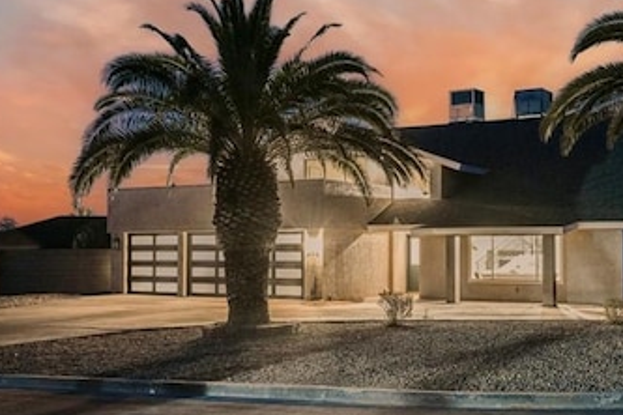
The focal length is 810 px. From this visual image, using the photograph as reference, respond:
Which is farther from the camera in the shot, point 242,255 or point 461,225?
point 461,225

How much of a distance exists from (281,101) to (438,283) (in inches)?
436

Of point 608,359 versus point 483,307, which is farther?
point 483,307

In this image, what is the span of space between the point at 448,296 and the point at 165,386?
14613 millimetres

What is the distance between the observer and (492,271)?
25.5m

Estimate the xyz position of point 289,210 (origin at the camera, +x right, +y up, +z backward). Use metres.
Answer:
(-0.74, -0.10, -28.02)

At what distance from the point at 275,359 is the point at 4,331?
9.09 meters

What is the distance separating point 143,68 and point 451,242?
11.9m

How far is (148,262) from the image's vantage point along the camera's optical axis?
3276 centimetres

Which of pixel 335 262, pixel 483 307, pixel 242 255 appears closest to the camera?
pixel 242 255

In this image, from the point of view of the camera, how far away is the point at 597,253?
2342 cm

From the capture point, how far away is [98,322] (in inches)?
836

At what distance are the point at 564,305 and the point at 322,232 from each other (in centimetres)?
853

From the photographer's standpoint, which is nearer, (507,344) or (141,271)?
(507,344)

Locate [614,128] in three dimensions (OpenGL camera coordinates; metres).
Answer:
(6.89, 1.82, -17.87)

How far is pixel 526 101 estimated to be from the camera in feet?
105

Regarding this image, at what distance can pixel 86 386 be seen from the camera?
12.2m

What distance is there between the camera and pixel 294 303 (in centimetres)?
2650

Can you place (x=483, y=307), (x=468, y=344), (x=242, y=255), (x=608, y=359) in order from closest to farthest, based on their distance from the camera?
1. (x=608, y=359)
2. (x=468, y=344)
3. (x=242, y=255)
4. (x=483, y=307)

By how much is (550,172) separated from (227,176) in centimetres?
1298

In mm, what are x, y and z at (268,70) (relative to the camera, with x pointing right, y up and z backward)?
(-878, 2885, -17351)

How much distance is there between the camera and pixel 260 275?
17.6 m

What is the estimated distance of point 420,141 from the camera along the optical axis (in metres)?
30.6
